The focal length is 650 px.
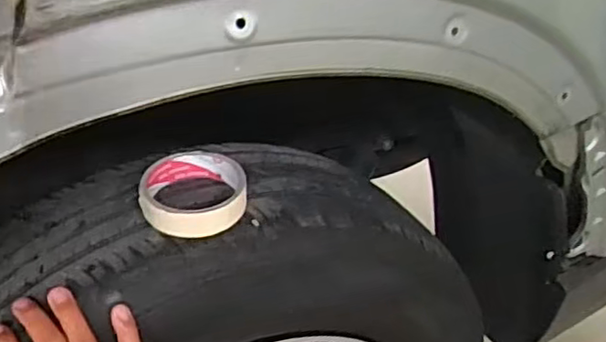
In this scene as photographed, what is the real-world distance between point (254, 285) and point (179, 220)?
82mm

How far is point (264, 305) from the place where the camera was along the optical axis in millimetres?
541

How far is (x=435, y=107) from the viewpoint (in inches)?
33.10

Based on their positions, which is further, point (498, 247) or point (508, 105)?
point (498, 247)

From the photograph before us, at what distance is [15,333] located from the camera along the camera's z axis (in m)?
0.48

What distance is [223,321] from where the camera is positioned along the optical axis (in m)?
0.52

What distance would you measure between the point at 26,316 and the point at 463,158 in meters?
0.56

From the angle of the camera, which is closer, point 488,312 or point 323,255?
point 323,255

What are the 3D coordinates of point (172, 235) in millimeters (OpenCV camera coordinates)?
(-105, 52, 516)

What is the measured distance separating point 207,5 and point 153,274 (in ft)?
0.71

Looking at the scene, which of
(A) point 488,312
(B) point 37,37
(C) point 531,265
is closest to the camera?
(B) point 37,37

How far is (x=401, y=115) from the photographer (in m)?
0.82

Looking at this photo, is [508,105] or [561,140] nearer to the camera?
[508,105]

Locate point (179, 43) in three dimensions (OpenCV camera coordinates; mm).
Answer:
(-75, -77, 397)

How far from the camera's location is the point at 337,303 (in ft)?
1.96

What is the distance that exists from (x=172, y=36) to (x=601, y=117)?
42.8 centimetres

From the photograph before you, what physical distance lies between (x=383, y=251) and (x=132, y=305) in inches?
9.33

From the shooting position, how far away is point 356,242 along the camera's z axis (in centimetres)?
58.0

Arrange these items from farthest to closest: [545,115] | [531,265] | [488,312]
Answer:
[488,312]
[531,265]
[545,115]

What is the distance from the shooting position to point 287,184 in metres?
0.59

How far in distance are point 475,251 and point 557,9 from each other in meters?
0.66

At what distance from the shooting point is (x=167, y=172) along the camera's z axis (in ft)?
1.84

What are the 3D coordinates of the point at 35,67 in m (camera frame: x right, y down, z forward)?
(-0.152, -0.059, 0.369)
